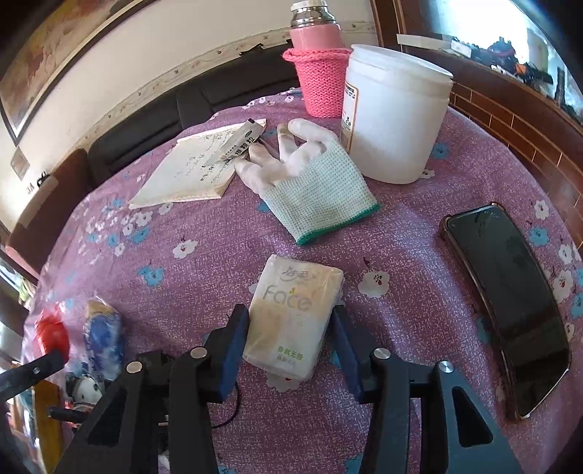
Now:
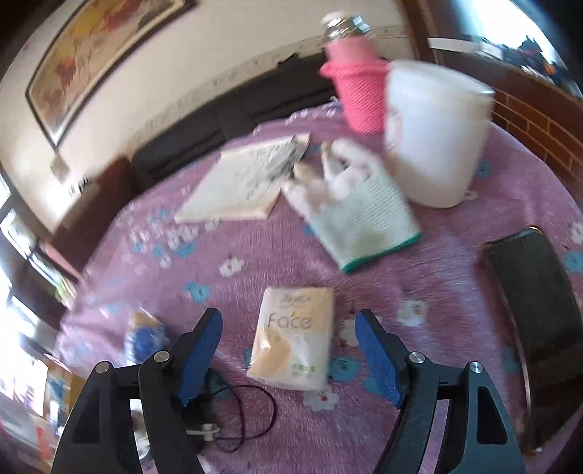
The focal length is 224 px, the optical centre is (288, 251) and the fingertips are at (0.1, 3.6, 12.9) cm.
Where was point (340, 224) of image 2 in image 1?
[295, 199]
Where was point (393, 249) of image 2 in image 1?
[349, 221]
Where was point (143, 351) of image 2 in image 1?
[99, 341]
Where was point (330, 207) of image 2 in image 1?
[284, 183]
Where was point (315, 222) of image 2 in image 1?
[269, 199]
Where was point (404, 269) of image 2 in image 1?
[362, 240]
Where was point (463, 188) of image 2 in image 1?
[421, 165]
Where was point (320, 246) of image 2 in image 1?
[274, 222]
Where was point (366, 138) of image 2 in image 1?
[324, 121]
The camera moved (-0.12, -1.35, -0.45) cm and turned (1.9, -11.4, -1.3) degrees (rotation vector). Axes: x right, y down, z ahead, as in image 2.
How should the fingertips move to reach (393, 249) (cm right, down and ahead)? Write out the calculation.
In image 1: (349, 221)
Lens distortion: small
Without the rotation = (349, 221) rotated by (-1.9, 11.4, 1.3) degrees = (401, 229)
Disparity in y = 229 - 249 = -20 px
Pixels from centre = 229 - 251 = -22 px
Depth = (focal length * move down - pixels from centre * move ahead) / disparity = (224 * (-1.35) - (-22) * (-0.45)) / (-20) = (-302.4 - 9.9) / (-20) = -312.3 / (-20) = 15.6 cm
Right of the camera ≈ 7.9 cm
Down from the camera ≈ -0.1 cm
Offset = (right, down, depth) - fingertips = (7.9, -0.1, 15.6) - (0.1, 3.6, 12.9) = (7.8, -3.7, 2.7) cm
Between the fingers? no
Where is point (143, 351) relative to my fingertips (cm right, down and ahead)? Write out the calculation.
In image 1: (99, 341)
Lens distortion: too large to triangulate
Depth by eye ≈ 15.1 cm
Right of the camera ≈ -12.6 cm
Down from the camera ≈ 8.8 cm
Offset = (right, down, depth) - fingertips = (-12.6, 8.8, 15.1) - (0.1, 3.6, 12.9) = (-12.7, 5.2, 2.2) cm
Between the fingers? no
